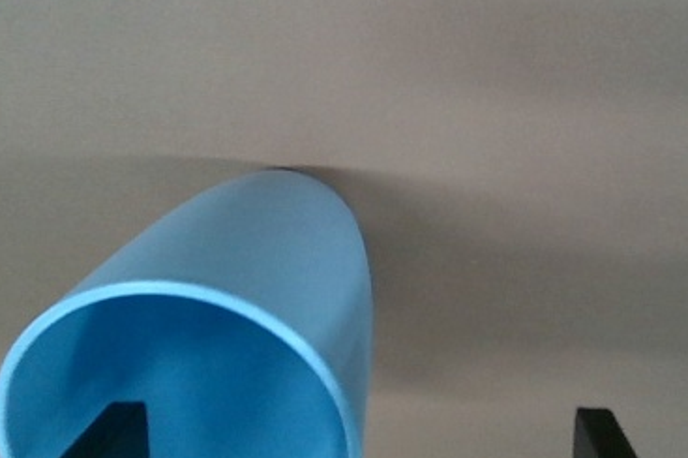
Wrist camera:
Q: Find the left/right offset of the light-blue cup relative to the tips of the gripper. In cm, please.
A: 3.5 to the left
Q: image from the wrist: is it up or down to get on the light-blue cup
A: down
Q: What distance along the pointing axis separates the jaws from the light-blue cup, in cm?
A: 4.0
